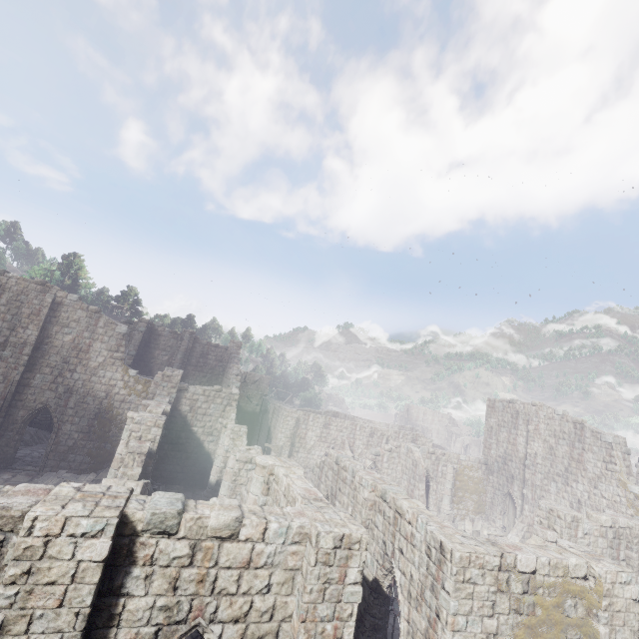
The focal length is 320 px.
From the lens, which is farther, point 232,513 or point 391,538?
point 391,538

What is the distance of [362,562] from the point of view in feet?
22.6

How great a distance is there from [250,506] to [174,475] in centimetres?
2021

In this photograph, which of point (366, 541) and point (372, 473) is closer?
point (366, 541)

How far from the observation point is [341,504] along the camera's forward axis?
49.1 feet

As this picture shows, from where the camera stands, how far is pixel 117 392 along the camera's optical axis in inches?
900

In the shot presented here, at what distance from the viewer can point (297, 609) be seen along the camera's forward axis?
647 cm

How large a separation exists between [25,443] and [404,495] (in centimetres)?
2954

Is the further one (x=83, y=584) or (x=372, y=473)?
(x=372, y=473)

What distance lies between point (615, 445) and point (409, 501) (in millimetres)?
21339

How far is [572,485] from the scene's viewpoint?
78.8 ft

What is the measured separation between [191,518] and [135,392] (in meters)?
20.4

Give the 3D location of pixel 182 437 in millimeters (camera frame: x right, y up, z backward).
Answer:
(-10326, -8899, -24031)

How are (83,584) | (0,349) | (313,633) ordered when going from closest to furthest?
(83,584) < (313,633) < (0,349)

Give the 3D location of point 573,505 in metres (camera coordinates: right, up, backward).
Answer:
(18.79, -13.77, -23.62)

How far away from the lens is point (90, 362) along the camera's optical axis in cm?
2248

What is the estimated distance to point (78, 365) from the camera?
22.2m

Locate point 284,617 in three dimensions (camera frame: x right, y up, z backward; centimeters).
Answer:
(-72, -607, -651)

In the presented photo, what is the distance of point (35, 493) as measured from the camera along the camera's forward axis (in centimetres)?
562

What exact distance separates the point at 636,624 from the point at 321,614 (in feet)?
32.6

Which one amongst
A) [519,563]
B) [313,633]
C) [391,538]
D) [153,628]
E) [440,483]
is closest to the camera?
[153,628]

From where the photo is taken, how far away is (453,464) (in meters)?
29.7

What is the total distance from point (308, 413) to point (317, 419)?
3.53 feet
